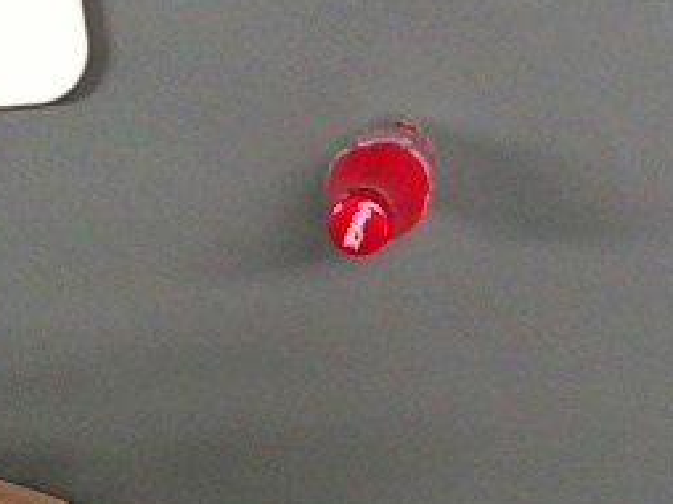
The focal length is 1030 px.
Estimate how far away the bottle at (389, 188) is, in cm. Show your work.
Real span ~ 5.2 cm
Endpoints: (327, 188), (430, 188)
Span in the image = 430 - 327 = 103 px
Distance from the camera = focal length * real span / span in the image = 1030 * 5.2 / 103 = 52.0 cm
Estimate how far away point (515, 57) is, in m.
0.585
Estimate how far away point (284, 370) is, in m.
0.626
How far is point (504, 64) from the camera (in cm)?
58.7
